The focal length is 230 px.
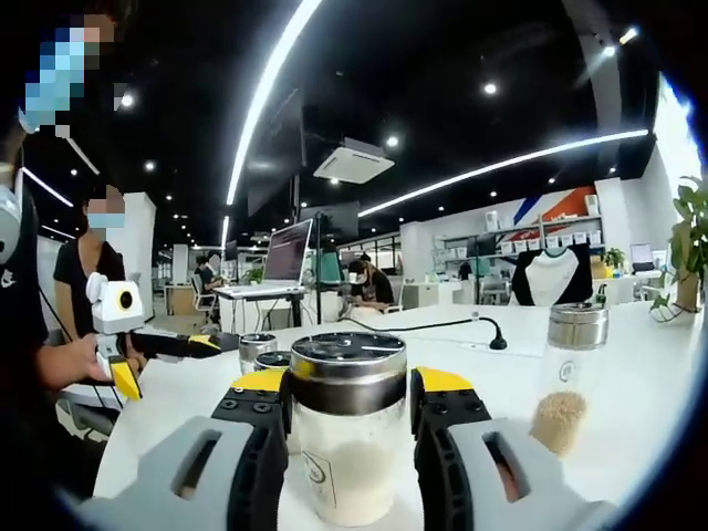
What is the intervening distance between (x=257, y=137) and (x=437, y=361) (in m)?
3.65

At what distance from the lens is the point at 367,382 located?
7.8 centimetres

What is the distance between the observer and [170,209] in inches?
184.20

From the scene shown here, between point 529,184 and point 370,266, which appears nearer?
point 370,266

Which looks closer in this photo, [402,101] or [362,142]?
[402,101]

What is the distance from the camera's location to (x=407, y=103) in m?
2.39

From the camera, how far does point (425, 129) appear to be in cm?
290.8

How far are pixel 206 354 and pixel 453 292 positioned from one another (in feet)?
12.48

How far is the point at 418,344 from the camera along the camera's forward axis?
0.48 meters

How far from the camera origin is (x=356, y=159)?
3.06m

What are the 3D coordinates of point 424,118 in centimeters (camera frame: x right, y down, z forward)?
(100.3, -201.5, 265.8)

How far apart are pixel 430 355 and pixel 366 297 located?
208.0 centimetres

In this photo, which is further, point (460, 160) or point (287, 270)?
point (460, 160)

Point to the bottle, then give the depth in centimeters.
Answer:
(347, 443), 7.8 centimeters

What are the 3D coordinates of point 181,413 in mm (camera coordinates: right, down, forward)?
(-195, 171, 174)

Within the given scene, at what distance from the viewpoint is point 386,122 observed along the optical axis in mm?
2808

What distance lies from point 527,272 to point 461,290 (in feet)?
9.91

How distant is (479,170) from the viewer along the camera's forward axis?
3228 mm

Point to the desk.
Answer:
(653, 365)
